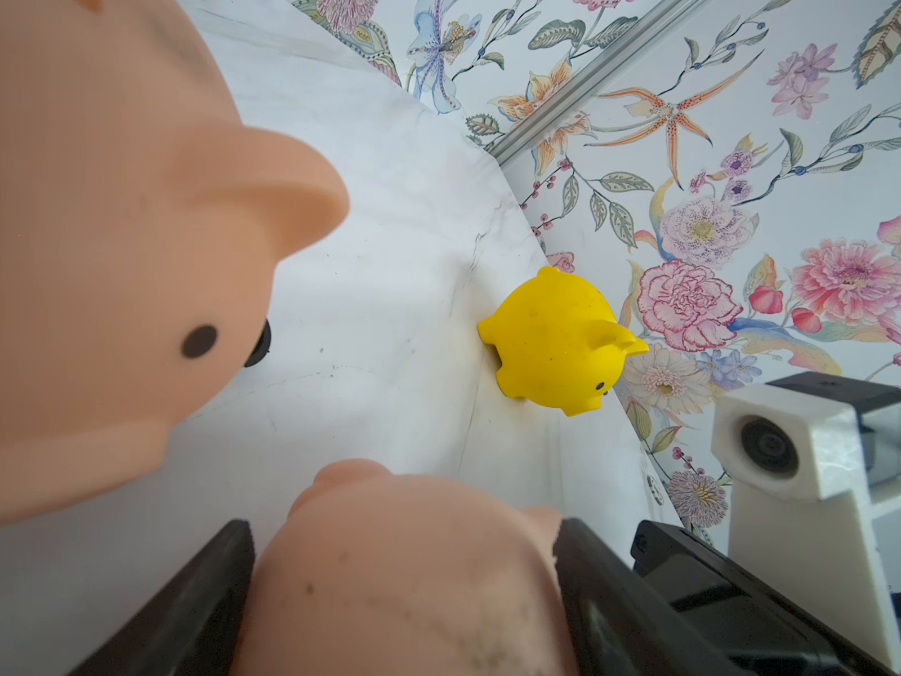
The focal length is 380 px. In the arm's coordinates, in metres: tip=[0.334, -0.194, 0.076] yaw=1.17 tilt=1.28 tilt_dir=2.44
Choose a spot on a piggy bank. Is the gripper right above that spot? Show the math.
Piggy bank: pixel (89, 217)
Where the gripper would land: (263, 579)
Gap right in the image ≈ -0.084 m
Gap up in the image ≈ 0.023 m
Image right, in the arm's axes = (cos(yaw), sin(yaw)) = (cos(1.17), sin(1.17)) = (0.390, 0.921)
Image up, in the arm's axes = (-sin(yaw), cos(yaw)) = (-0.921, 0.390)
Move = gap right × image right + gap up × image up = -0.084 × (0.390, 0.921) + 0.023 × (-0.921, 0.390) = (-0.054, -0.068) m
Target = tip + move = (0.334, -0.194) + (-0.054, -0.068) = (0.280, -0.262) m
Length of the move = √((-0.054)² + (-0.068)²) = 0.087 m
Lined up (within 0.02 m)? 0.087 ≥ 0.02, so no
